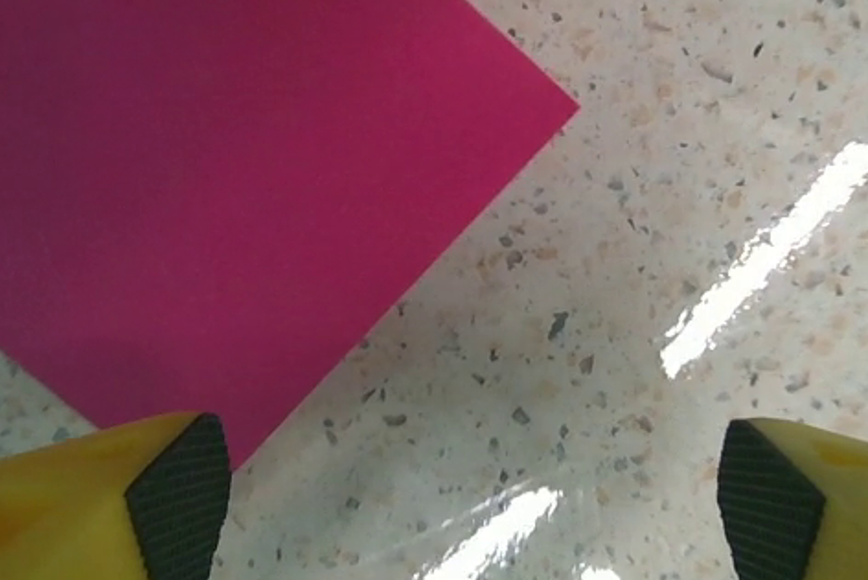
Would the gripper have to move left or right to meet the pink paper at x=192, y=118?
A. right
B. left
B
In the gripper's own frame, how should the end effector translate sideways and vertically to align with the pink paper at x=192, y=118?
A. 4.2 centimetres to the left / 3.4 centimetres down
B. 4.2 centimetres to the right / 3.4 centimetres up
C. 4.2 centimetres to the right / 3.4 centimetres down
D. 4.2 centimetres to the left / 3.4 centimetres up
D
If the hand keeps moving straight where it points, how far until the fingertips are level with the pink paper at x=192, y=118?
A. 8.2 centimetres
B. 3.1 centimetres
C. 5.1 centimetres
B
